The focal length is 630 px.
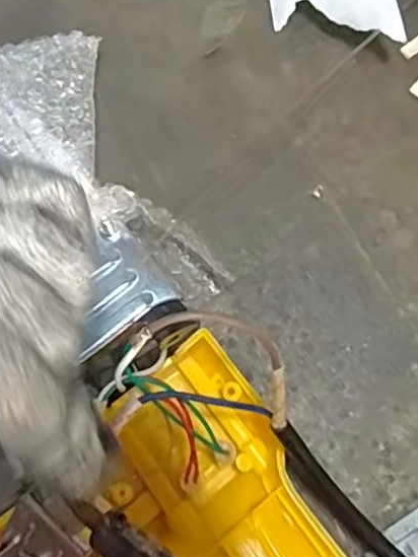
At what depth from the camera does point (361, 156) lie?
28.9cm

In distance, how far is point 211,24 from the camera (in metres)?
0.303

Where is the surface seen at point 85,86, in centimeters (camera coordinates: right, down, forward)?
(-5.6, -8.7, 27.2)

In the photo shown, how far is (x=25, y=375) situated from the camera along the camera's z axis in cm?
15.4

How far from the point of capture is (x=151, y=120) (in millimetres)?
296

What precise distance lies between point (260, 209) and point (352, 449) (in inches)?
4.15

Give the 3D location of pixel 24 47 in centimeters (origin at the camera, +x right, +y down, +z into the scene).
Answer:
(-8.6, -10.8, 27.8)

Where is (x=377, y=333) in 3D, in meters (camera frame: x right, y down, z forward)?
(0.071, 0.021, 0.271)

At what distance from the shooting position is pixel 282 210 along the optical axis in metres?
0.284

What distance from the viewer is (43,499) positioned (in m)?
0.213

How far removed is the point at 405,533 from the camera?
0.254 metres

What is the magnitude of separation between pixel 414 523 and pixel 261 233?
126 mm

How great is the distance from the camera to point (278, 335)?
0.272 metres

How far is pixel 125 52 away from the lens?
0.300 m

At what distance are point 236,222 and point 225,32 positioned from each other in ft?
0.329
